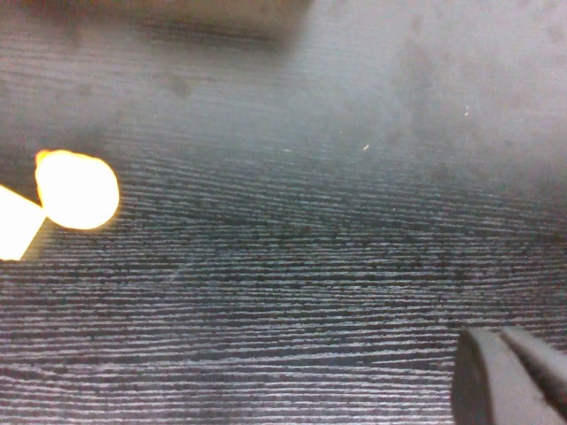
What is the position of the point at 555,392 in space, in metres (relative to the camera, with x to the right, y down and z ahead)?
(0.046, 0.028, 0.091)

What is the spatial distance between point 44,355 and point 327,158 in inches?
9.35

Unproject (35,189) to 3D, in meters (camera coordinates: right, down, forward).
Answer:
(-0.162, -0.023, 0.356)

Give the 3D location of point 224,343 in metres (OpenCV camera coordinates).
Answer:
(-0.040, 0.083, 0.376)

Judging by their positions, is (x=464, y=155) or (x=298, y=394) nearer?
(x=298, y=394)

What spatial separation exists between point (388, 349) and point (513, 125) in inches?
8.39

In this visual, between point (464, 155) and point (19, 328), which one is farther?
point (464, 155)

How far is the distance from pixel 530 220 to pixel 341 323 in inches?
7.20

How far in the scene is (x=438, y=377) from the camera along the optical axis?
1.345 feet

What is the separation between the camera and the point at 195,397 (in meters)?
0.368

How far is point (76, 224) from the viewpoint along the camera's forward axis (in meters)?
0.343

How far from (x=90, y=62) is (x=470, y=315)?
337 mm

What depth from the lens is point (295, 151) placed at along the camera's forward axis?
402mm

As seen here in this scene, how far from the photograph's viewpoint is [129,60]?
378 millimetres

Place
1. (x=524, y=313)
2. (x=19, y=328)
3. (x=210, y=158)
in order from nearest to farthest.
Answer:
(x=19, y=328) < (x=210, y=158) < (x=524, y=313)

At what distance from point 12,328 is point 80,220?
3.23 inches

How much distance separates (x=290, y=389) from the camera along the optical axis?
0.383 m

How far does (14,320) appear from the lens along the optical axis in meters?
0.345

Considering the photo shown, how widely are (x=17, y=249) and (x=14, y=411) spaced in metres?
0.103

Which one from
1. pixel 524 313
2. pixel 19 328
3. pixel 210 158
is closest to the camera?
pixel 19 328

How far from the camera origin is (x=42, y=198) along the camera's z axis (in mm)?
330

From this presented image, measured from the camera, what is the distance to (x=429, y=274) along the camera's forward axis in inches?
16.43

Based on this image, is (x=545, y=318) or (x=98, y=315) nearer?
(x=98, y=315)
